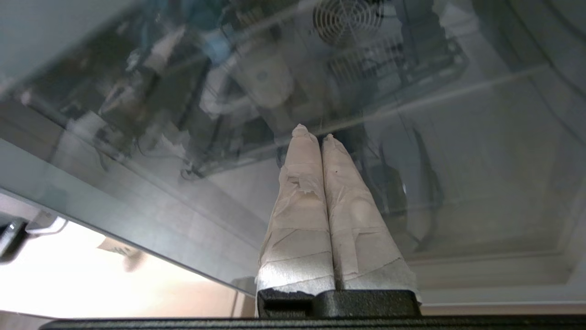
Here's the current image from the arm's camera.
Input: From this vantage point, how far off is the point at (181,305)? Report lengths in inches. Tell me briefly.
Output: The depth of the point at (181,305) is 21.4 inches.
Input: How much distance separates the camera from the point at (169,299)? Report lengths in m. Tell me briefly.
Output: The point at (169,299) is at a depth of 0.566 meters.
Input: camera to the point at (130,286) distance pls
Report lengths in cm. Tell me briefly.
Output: In camera coordinates, the point at (130,286) has a depth of 65.0 centimeters.
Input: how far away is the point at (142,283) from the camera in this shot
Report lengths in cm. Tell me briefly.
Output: The z-distance from the camera to the point at (142,283) is 63.6 centimeters.
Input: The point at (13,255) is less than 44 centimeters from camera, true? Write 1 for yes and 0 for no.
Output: 0
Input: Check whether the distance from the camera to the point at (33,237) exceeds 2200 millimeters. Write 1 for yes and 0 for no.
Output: 0
